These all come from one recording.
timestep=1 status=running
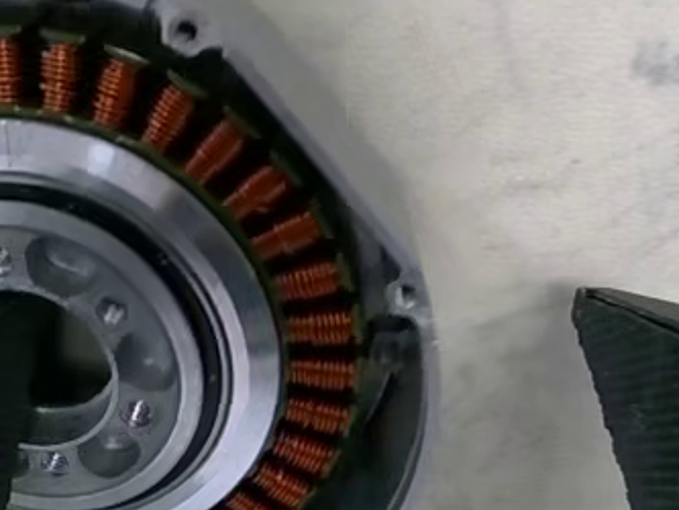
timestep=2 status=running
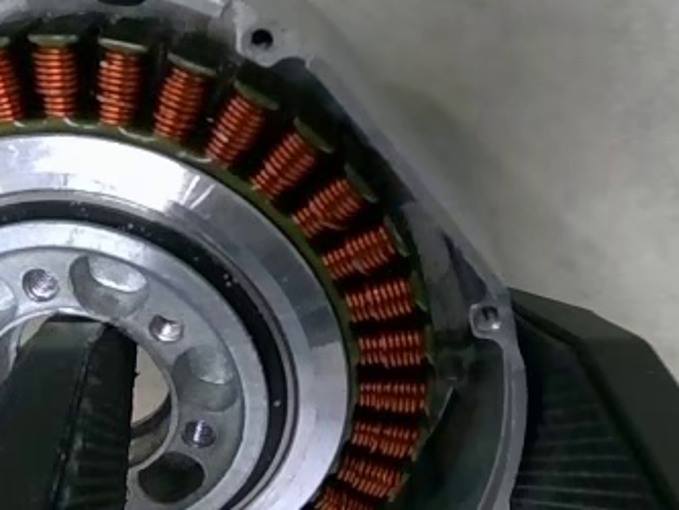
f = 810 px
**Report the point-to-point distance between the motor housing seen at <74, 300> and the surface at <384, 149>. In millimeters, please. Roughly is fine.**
38 mm

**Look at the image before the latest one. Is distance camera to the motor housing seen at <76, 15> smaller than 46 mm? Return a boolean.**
False

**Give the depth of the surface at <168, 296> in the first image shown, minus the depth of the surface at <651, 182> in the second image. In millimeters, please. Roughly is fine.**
-35 mm

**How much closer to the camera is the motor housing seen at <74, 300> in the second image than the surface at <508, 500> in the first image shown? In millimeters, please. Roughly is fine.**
29 mm

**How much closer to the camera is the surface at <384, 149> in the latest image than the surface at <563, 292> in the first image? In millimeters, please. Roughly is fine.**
23 mm

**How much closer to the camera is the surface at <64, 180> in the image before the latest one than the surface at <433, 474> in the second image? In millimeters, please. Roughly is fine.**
21 mm

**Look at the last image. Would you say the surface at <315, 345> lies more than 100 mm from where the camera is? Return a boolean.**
False

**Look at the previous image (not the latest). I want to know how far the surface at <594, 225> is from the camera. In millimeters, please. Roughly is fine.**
100 mm

